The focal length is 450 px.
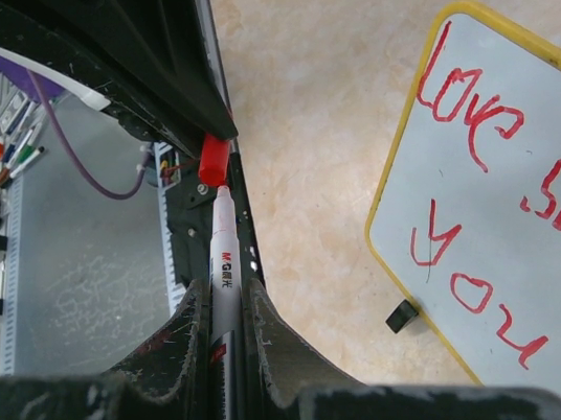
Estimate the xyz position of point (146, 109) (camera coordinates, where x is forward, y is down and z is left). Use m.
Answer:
(0.173, -0.039, 0.052)

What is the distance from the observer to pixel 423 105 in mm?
287

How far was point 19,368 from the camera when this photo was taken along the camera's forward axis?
0.656 m

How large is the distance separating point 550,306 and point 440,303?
88 mm

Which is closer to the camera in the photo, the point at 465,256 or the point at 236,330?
the point at 236,330

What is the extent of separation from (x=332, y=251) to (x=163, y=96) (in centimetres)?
29.9

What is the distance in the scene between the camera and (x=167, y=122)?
0.180m

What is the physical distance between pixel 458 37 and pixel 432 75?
0.028 metres

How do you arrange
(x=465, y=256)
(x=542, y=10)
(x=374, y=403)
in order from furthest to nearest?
(x=542, y=10), (x=465, y=256), (x=374, y=403)

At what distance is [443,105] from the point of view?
0.272 m

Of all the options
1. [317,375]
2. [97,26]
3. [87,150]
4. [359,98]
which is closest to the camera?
[317,375]

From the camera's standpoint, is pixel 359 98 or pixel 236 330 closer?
pixel 236 330

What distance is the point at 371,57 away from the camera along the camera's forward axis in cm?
48.3

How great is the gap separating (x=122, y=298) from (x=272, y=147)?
0.275 meters

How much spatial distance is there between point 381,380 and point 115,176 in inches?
18.52

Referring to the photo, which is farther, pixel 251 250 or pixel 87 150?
pixel 87 150

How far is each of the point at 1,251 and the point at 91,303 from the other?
0.296m

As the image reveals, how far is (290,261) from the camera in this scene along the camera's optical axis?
0.463 meters

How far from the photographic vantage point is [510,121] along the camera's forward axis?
0.238 meters

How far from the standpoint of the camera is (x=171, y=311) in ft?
1.714

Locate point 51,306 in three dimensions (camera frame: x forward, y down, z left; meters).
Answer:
(0.654, 0.147, 0.347)

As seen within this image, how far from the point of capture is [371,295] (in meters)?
0.408

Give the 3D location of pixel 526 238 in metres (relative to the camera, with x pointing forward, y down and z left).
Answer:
(0.249, 0.016, -0.130)
